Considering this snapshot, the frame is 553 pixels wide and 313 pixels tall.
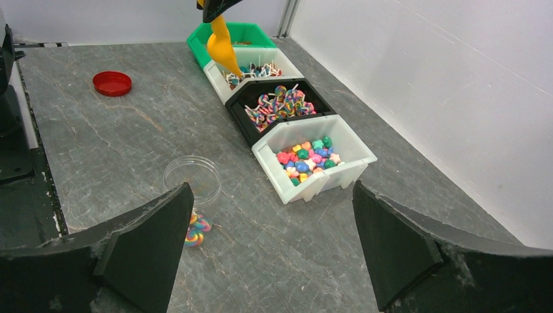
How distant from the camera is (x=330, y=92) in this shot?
757 millimetres

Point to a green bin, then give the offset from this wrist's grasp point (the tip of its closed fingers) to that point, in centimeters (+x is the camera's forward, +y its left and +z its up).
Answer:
[238, 32], offset (56.2, 9.1, 33.2)

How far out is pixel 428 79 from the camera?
0.66 meters

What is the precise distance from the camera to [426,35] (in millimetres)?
642

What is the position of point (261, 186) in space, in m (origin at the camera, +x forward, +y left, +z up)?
(0.477, 0.023, -0.048)

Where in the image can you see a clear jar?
[191,180]

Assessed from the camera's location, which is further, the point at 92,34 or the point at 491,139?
the point at 92,34

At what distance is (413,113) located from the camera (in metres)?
0.71

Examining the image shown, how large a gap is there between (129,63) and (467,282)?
67.9 cm

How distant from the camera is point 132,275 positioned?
8.6 cm

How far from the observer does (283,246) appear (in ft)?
1.36

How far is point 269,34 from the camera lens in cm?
96.3

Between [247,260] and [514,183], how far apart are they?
578 millimetres

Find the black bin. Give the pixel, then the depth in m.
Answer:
(277, 104), 0.576 m

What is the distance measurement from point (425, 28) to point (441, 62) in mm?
87

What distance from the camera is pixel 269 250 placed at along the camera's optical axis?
0.40 metres

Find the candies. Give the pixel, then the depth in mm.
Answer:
(306,156), 518 mm

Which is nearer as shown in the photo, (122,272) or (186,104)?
(122,272)

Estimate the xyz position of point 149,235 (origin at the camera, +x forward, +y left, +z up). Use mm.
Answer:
(97, 44, -27)

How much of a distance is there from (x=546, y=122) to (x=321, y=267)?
50.6 centimetres
